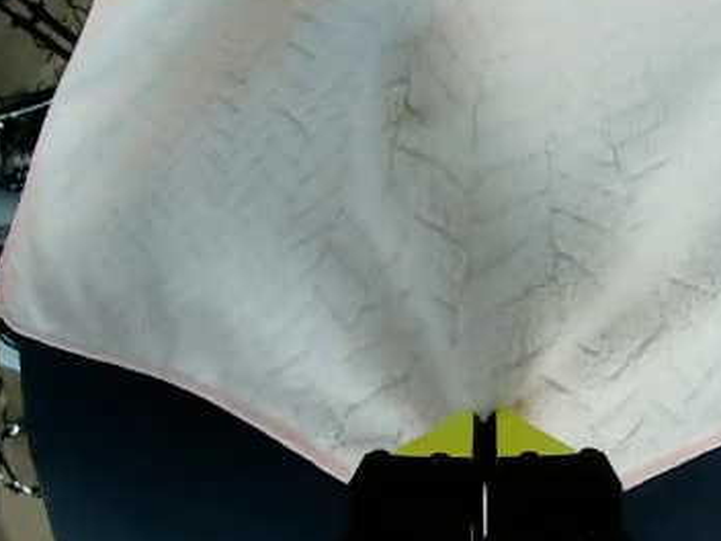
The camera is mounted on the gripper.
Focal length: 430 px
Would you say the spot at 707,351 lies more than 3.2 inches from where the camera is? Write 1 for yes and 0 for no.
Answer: 1
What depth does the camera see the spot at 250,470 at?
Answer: 9.2 inches
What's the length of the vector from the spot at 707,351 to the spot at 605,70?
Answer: 5.7 inches
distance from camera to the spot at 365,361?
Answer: 7.5 inches
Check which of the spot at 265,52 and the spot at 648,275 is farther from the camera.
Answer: the spot at 265,52
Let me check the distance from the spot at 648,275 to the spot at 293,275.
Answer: 6.3 inches
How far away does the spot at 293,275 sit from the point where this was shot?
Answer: 7.9 inches
